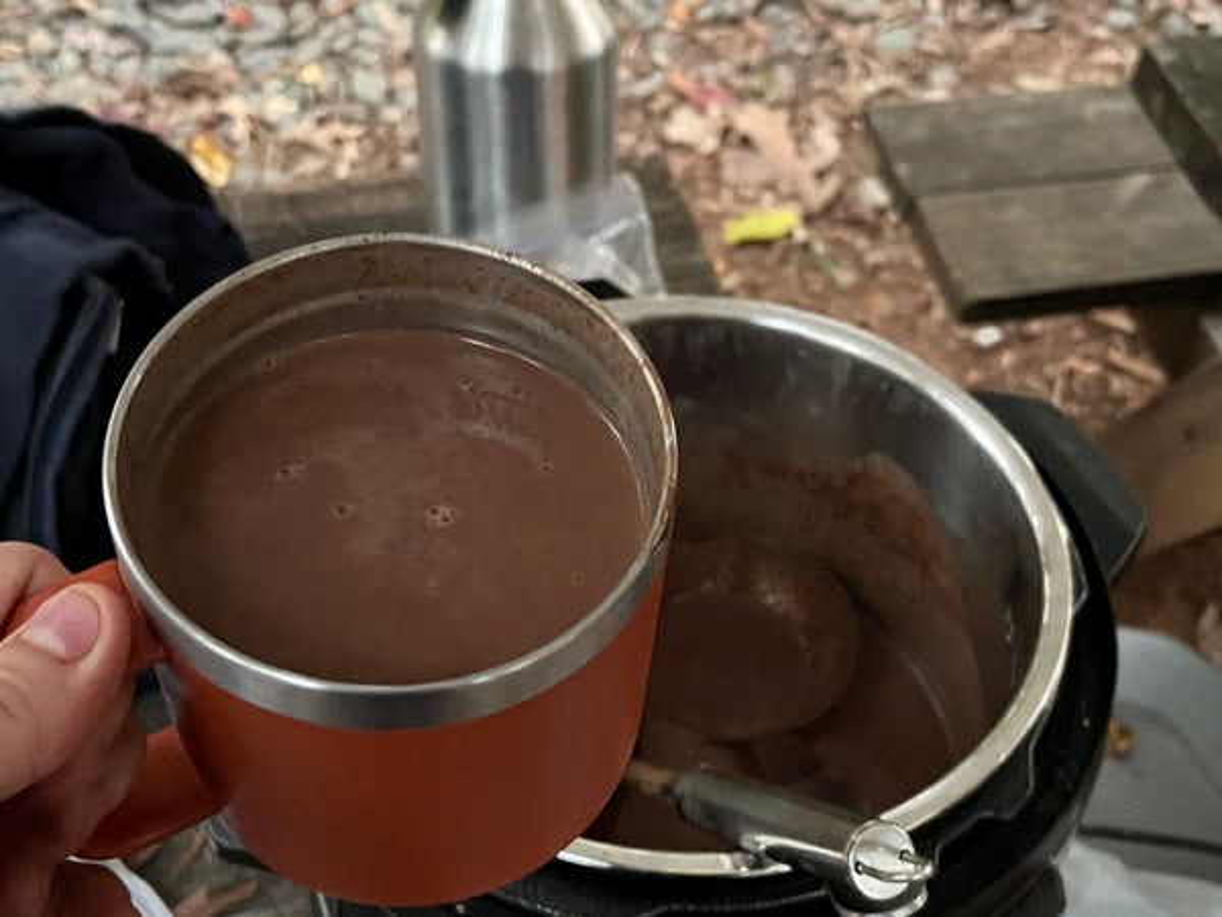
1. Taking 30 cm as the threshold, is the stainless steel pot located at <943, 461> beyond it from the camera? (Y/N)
Y.
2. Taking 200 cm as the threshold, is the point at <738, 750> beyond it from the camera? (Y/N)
N.
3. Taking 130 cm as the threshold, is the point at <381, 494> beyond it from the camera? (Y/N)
N.
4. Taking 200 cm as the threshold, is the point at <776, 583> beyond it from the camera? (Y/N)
N.
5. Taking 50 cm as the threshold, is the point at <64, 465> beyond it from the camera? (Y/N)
Y.
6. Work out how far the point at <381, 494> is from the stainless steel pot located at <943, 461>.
0.304 m.
